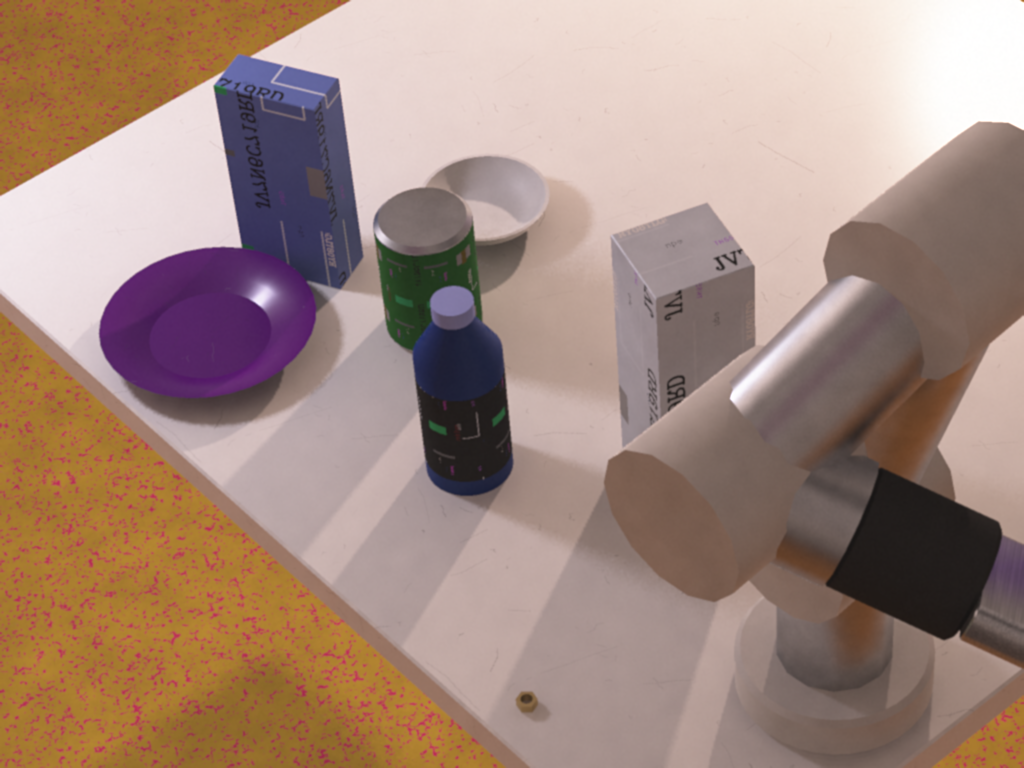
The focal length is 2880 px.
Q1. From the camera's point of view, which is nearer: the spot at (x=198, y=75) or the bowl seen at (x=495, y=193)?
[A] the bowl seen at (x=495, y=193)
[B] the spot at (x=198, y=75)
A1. A

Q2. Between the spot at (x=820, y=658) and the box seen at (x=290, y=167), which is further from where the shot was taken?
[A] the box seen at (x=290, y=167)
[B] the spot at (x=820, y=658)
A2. A

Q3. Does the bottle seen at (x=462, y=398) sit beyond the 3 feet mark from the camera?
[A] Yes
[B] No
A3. A

